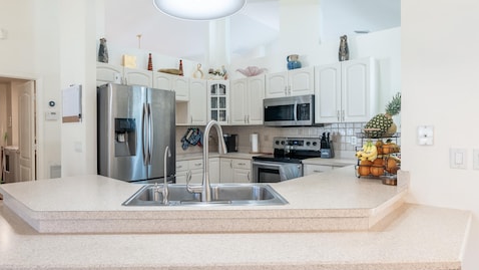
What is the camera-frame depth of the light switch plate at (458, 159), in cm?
179.4
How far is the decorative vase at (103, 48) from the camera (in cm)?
390.2
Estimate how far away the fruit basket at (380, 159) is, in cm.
214.5
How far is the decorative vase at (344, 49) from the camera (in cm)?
414.5
